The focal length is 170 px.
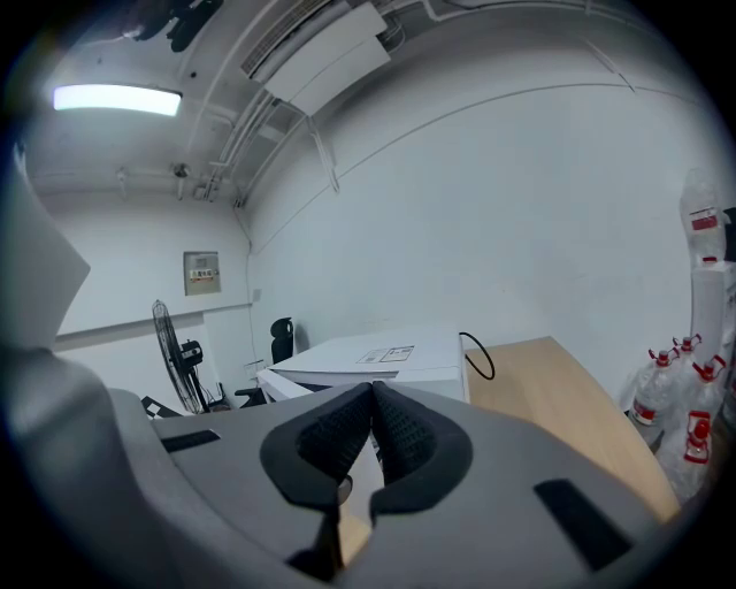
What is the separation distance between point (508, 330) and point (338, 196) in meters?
1.531

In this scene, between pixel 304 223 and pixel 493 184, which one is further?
pixel 304 223

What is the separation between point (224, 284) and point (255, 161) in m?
1.731

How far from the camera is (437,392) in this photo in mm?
183

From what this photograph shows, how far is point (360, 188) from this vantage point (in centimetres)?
120.4

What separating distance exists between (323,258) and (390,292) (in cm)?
68.9

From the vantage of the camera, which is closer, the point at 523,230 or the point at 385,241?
the point at 523,230

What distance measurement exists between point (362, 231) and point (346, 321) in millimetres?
709

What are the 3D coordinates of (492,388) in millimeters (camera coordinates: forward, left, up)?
(482, -418, -317)

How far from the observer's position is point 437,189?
921 millimetres

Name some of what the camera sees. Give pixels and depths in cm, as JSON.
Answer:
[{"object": "oven", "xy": [385, 350], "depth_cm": 35.3}]

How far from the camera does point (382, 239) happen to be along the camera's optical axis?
3.781 feet

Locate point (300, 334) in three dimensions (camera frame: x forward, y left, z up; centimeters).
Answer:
(176.1, 74.3, -41.1)

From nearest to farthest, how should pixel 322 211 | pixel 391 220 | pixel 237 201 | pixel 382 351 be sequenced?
1. pixel 382 351
2. pixel 391 220
3. pixel 322 211
4. pixel 237 201

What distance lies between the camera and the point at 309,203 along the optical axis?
1.513 metres

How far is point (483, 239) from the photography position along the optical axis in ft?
2.714

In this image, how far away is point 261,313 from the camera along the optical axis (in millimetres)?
2216

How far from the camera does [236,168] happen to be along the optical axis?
162.2 centimetres
